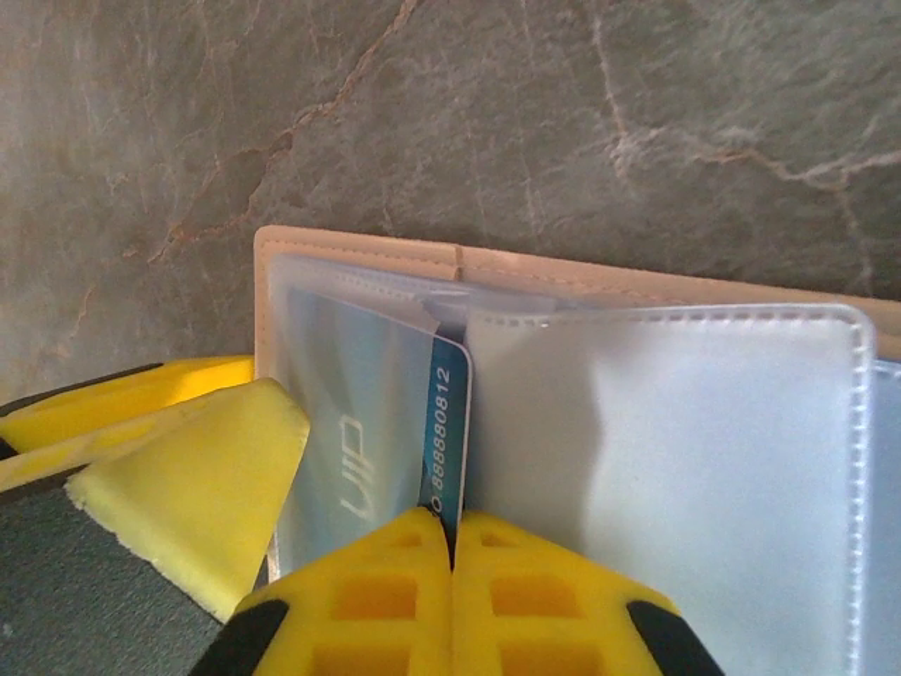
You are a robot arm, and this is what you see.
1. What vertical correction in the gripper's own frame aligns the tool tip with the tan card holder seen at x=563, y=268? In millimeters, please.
up 44
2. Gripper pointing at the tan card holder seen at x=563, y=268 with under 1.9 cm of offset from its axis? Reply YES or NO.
NO
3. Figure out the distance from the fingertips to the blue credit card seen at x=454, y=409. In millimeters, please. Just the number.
25
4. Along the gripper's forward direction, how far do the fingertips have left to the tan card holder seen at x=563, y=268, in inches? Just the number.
0.5
